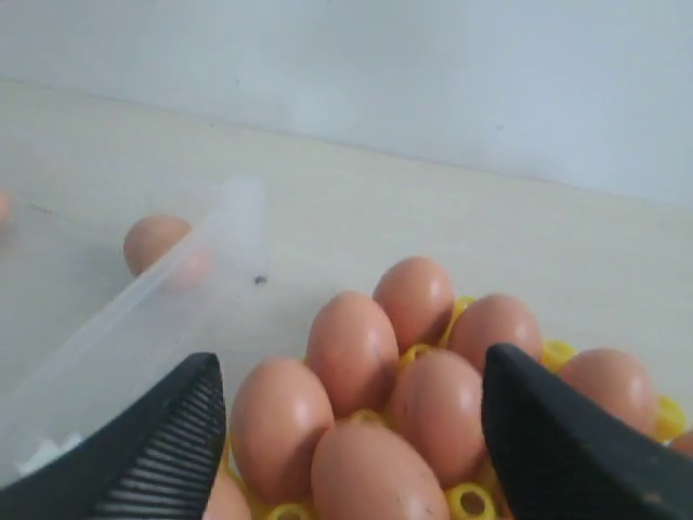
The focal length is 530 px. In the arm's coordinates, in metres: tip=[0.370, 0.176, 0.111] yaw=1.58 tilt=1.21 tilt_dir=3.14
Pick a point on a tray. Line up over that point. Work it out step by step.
Tray: at (558, 351)
Going straight down, the gripper lands: below the picture
Gap right in the picture ~ 0.106 m
Gap up in the picture ~ 0.089 m
Picture right, in the arm's axes = (cos(yaw), sin(yaw)) = (cos(1.58), sin(1.58)) = (-0.009, 1.000)
Picture up, in the arm's axes = (-sin(yaw), cos(yaw)) = (-1.000, -0.009)
Move = gap right * picture right + gap up * picture up = 0.106 * (-0.009, 1.000) + 0.089 * (-1.000, -0.009) = (-0.090, 0.105) m
Goal = tip + move = (0.370, 0.176) + (-0.090, 0.105) = (0.280, 0.281) m
Distance to move = sqrt((-0.090)**2 + 0.105**2) = 0.138 m
Lined up to begin with (within 0.02 m)? 0.138 >= 0.02, so no
